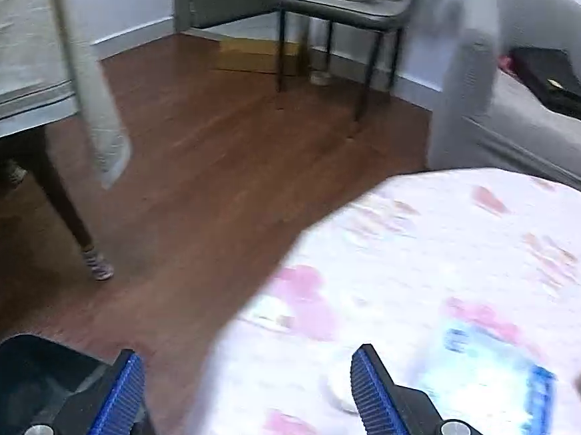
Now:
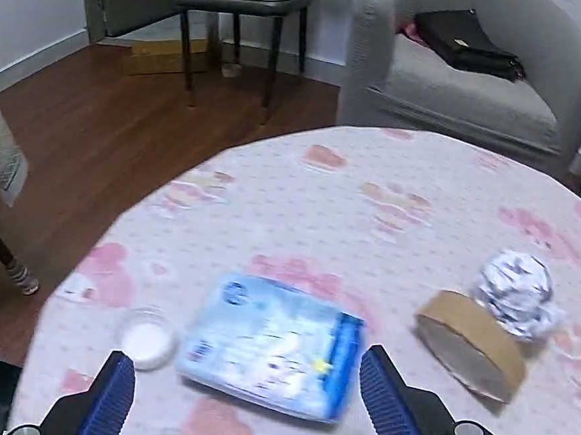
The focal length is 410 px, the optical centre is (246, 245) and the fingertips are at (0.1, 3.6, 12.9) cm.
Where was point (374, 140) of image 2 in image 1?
[526, 188]
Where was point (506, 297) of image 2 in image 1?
out of view
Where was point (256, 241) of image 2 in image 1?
[447, 282]
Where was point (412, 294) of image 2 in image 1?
[573, 349]
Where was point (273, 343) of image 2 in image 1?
[483, 391]
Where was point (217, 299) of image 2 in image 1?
[439, 346]
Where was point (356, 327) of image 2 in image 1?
[547, 380]
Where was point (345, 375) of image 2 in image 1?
[543, 426]
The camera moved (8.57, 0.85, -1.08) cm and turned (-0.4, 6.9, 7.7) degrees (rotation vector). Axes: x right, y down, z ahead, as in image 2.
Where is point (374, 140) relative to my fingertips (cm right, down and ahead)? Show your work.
Match in image 1: (526, 188)
Lens distortion: too large to triangulate
Estimated depth: about 32.5 cm
Right of the camera: about 10.8 cm
Down from the camera: about -8.9 cm
From the fingertips = (right, down, depth) - fingertips = (10.8, -8.9, 32.5) - (0.1, 3.6, 12.9) = (10.7, -12.5, 19.6) cm
Between the fingers? no
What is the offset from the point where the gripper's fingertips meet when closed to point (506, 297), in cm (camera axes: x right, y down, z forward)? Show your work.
Match in image 1: out of view, so can't triangulate
Estimated depth: about 17.7 cm
Right of the camera: about 13.2 cm
Down from the camera: about 2.6 cm
From the fingertips = (right, down, depth) - fingertips = (13.2, 2.6, 17.7) - (0.1, 3.6, 12.9) = (13.1, -1.0, 4.8) cm
Between the fingers? no
